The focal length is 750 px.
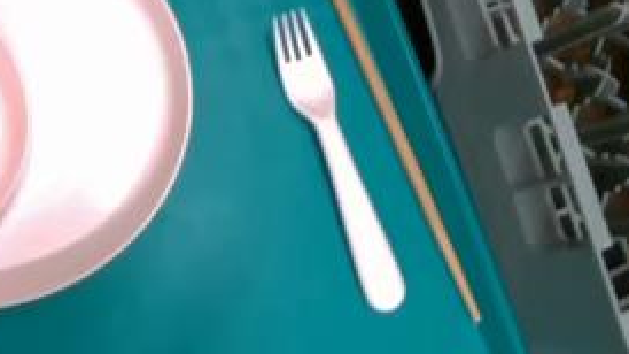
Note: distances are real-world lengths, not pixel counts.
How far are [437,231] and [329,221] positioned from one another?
6.0 centimetres

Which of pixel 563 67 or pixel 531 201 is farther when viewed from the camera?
pixel 563 67

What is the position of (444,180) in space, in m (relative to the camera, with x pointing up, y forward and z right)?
(-0.002, 0.396, 0.070)

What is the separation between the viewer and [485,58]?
0.35m

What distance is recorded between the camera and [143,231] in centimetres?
36.3

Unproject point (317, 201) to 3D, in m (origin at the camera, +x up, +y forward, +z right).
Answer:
(-0.012, 0.386, 0.003)

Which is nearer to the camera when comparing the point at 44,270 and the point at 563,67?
the point at 44,270

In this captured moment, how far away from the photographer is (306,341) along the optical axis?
37.9 cm

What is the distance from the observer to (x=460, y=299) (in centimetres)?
40.2

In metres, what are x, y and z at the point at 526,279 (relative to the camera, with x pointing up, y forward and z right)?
(-0.052, 0.371, 0.108)

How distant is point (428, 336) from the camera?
0.40 m

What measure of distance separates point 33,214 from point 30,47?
0.253 feet

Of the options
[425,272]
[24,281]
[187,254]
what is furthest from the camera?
[425,272]

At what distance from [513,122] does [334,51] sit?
0.11 metres

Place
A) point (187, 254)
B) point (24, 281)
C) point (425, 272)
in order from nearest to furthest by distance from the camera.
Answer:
point (24, 281), point (187, 254), point (425, 272)

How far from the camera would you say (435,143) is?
0.40 m

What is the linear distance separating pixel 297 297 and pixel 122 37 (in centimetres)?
15.2

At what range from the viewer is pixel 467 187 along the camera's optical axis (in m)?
0.40

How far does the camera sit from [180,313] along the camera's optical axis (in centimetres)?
36.5

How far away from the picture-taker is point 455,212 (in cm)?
39.7

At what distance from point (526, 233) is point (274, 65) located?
15.2 centimetres

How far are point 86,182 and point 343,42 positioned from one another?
148mm

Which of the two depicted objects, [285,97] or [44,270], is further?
[285,97]
